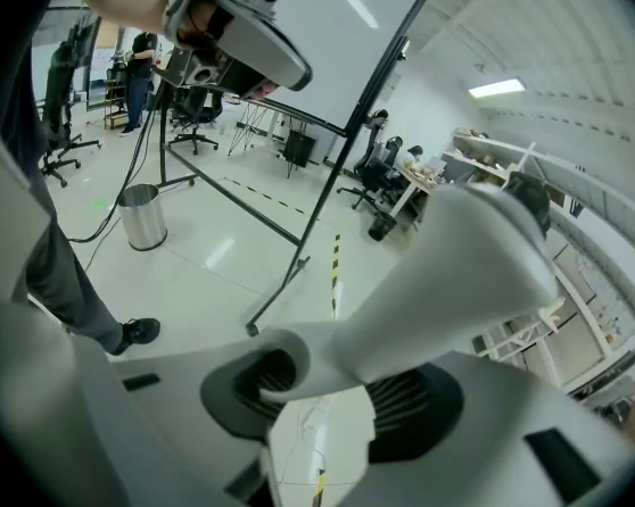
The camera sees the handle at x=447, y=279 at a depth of 0.04 m.
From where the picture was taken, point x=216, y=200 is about 1.29 m away.
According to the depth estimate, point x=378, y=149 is 1.78 m from the camera.
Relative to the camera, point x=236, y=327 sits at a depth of 0.75 m.
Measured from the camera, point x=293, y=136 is 2.30 m away.
